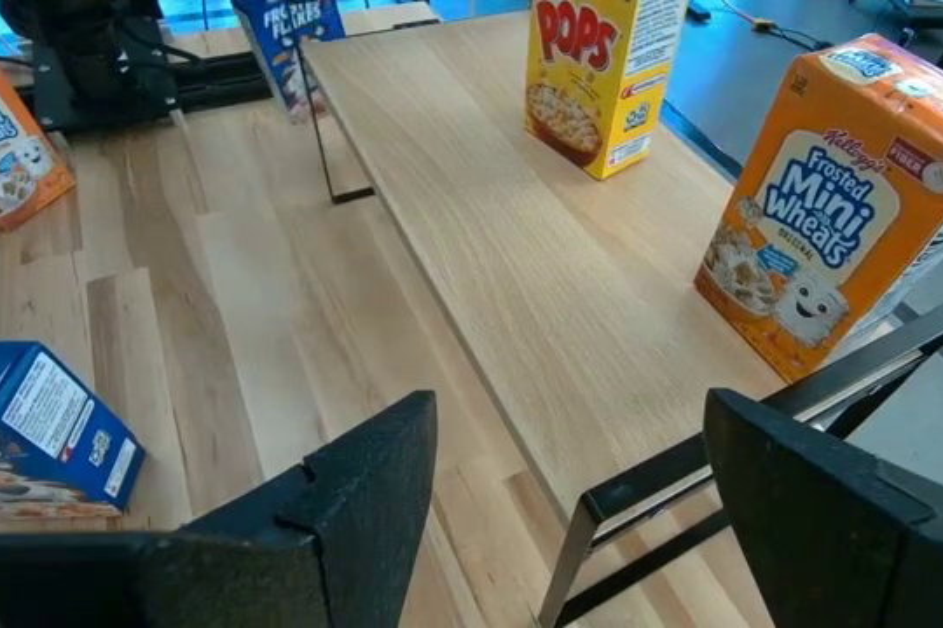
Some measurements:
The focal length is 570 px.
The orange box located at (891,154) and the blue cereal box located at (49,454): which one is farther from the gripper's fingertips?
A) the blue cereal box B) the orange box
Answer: A
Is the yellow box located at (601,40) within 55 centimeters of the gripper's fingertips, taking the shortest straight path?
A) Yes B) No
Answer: A
